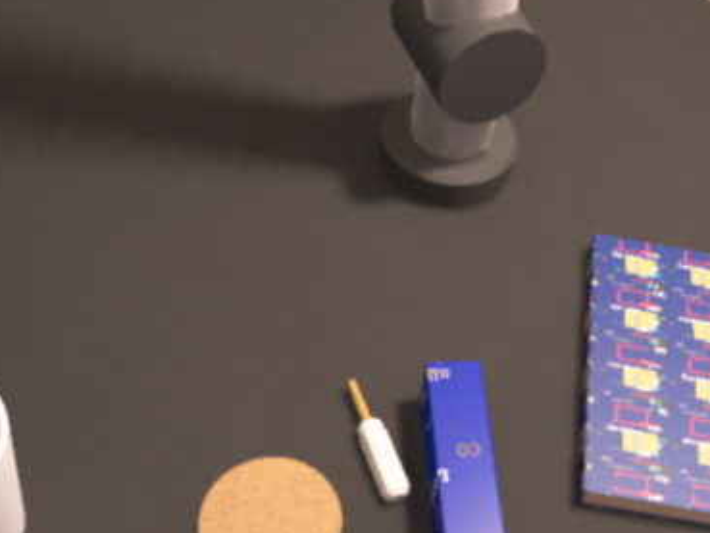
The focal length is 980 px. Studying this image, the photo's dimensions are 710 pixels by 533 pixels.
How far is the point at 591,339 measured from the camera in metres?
0.702

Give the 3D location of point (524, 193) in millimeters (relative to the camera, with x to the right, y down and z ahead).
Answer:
(143, -61, 818)

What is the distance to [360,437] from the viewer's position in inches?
25.87

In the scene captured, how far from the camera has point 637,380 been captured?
681 mm

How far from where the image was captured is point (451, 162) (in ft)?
2.579

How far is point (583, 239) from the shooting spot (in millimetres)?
789

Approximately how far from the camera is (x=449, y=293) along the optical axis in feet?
2.452

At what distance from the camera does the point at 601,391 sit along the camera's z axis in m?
0.674

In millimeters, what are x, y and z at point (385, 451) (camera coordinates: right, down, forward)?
(21, 121, 641)

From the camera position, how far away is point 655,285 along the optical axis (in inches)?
28.98

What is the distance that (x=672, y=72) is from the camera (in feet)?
3.051
